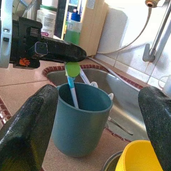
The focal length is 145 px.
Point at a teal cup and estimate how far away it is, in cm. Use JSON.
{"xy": [80, 123], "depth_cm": 18.5}
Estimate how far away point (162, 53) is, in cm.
57.8
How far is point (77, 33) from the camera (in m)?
0.570
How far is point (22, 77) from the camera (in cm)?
41.7
